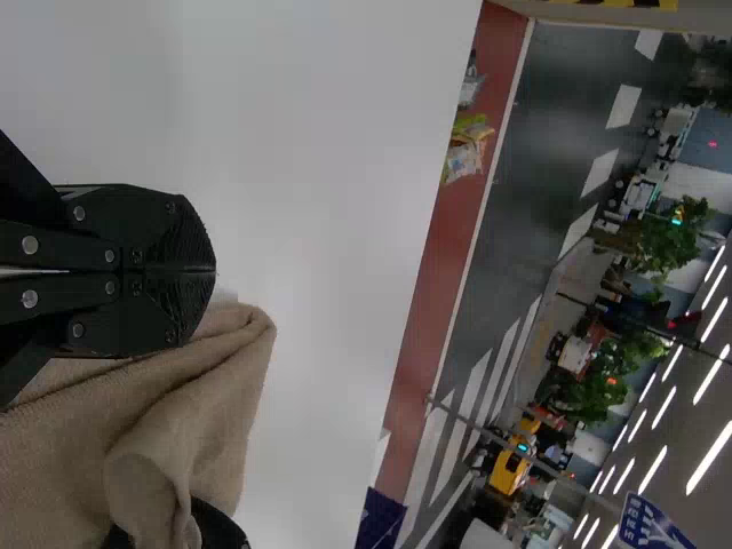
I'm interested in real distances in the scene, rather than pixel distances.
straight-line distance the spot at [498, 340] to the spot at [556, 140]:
7.6 feet
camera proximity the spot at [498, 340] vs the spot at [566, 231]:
the spot at [498, 340]
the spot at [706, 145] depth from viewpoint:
38.6 feet
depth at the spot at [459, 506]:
24.4 feet
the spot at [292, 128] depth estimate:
1.1 feet
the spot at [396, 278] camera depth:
1.8 feet
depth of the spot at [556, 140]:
13.2 feet
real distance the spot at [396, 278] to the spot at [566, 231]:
20.4 feet
